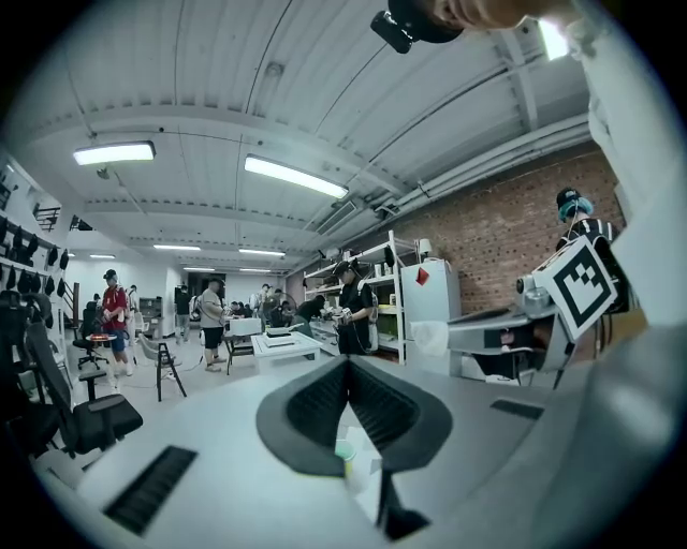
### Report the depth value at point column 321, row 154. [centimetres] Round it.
Roughly 147 centimetres.

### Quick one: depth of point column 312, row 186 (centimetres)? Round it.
The camera is 172 centimetres from point column 312, row 186.

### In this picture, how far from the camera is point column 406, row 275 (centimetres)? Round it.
Somewhere near 176 centimetres.

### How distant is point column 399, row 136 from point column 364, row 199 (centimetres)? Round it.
Straight line: 131 centimetres.

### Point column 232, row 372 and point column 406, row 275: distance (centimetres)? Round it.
About 309 centimetres apart.

